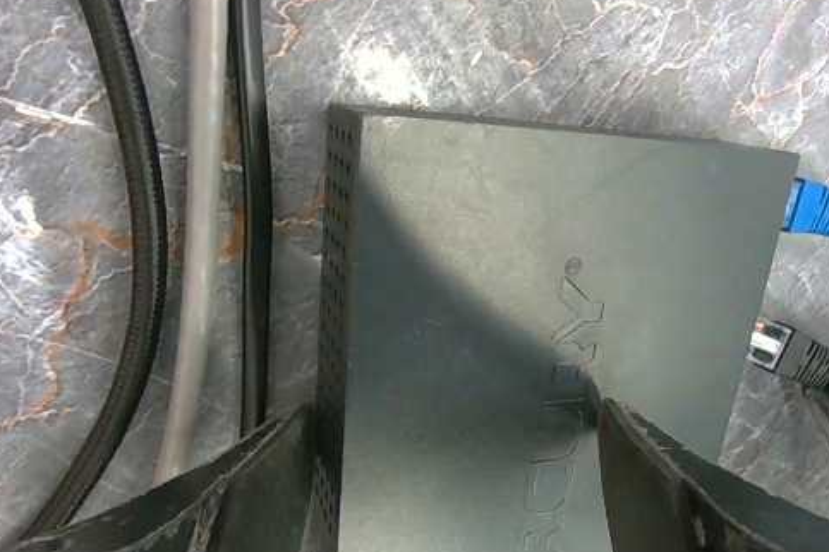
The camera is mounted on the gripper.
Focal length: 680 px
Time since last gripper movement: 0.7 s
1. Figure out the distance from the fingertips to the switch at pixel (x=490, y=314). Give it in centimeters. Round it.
3 centimeters
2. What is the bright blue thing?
It is a blue cable plug, which looks like a network connector.
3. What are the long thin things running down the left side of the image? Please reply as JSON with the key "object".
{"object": "cables"}
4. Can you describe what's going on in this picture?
A dark grey box-shaped device with embossed lettering lies on a grey marbled surface with white and rust-coloured veins. Cables run along the left side, and two cable plugs are visible at the right edge. Dark gripper fingers reach in from the bottom, and a shadow falls across the device.
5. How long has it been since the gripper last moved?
The gripper last moved 0.7 s ago.
